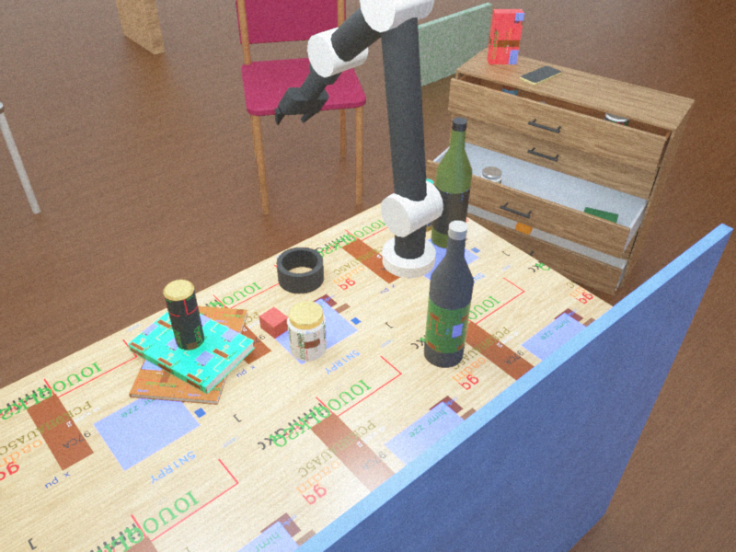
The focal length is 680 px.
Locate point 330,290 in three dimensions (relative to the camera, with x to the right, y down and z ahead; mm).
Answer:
(-79, 30, 1424)

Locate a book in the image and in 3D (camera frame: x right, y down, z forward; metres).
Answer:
[198,361], at (-0.309, 0.155, 1.229)

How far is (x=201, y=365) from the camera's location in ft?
4.006

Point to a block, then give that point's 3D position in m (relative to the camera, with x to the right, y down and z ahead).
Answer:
(273,322), at (-0.182, 0.090, 1.303)

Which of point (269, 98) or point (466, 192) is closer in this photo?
point (466, 192)

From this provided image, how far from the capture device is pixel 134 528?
3.332ft

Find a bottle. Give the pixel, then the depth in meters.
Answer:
(453, 184), 1.421 meters

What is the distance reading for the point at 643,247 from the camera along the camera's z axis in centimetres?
256.8

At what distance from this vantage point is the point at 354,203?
2.768 m

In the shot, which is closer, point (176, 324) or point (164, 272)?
point (176, 324)

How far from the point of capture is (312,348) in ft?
4.080

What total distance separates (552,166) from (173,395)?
1.544m

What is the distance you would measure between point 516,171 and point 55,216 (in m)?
1.795

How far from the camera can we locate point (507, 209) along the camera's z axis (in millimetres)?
2198

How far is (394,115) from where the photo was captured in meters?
1.264

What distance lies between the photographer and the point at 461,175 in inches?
55.53

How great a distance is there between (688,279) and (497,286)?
1.361ft

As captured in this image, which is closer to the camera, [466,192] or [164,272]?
[466,192]

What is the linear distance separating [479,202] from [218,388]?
1339 mm

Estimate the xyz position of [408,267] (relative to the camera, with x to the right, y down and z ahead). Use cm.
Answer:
(8.7, -1.9, 143.3)
